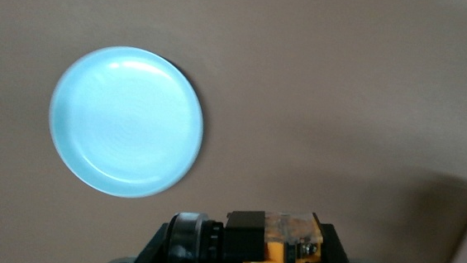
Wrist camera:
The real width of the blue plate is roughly seven inches.
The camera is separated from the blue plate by sixteen inches.
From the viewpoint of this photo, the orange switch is five inches away.
